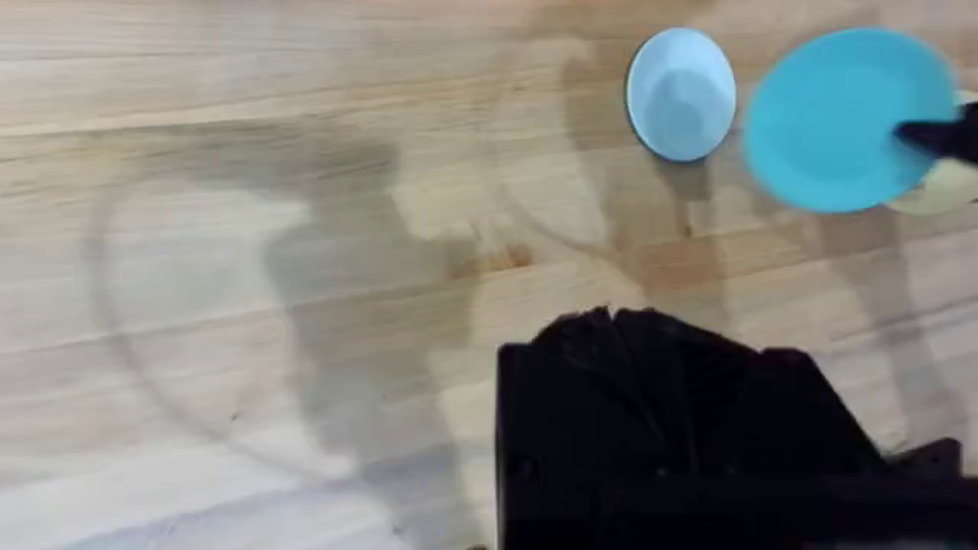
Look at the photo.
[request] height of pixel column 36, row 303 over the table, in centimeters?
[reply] Approx. 0.0 centimetres
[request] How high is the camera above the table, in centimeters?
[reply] Approx. 43.7 centimetres
